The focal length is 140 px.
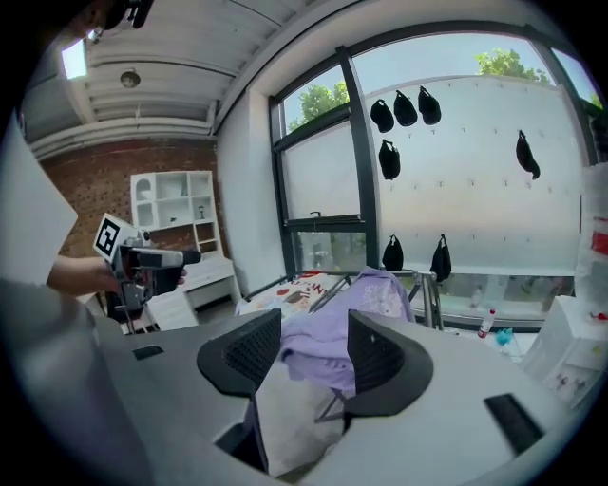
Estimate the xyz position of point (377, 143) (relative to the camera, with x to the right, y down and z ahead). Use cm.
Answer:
(42.4, -64.2, 78.4)

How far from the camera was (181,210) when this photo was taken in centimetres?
137.5

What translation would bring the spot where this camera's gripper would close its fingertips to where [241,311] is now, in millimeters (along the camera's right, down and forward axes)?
(-259, 211, 369)

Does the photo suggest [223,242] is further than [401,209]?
Yes

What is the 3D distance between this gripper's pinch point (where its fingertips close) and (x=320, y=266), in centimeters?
128.0

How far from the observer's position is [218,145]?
67.83 inches

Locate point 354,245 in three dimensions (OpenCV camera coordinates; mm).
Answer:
(325, 28, 1081)

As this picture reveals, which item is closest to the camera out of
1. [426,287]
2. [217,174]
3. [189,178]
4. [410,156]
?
[426,287]

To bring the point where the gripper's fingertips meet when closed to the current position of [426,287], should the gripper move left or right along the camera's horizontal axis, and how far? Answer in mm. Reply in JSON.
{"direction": "right", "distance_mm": 392}

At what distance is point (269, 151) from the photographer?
4.249 ft

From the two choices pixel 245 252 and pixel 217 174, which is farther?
pixel 217 174

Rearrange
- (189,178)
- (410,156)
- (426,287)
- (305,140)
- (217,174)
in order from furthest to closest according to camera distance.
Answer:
(217,174) > (189,178) > (305,140) > (410,156) > (426,287)

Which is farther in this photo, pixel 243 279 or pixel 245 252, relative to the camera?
pixel 243 279

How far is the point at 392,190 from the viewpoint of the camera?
81.8 centimetres

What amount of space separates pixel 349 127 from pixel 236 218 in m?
1.499

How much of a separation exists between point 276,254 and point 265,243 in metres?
0.187

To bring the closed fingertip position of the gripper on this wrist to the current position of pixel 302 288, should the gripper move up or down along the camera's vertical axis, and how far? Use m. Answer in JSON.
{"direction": "down", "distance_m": 0.149}

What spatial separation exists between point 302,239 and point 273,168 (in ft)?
2.618

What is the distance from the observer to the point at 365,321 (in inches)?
2.90

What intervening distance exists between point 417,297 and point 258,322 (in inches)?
47.25

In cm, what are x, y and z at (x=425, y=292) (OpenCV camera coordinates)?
(36.2, 16.5, 37.8)

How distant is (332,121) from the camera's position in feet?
2.865

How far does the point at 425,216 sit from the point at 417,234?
121mm

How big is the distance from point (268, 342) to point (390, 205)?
98.4 centimetres

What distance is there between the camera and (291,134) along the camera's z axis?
1144mm

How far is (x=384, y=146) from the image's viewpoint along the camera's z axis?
0.761 meters

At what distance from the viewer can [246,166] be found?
1.218 meters
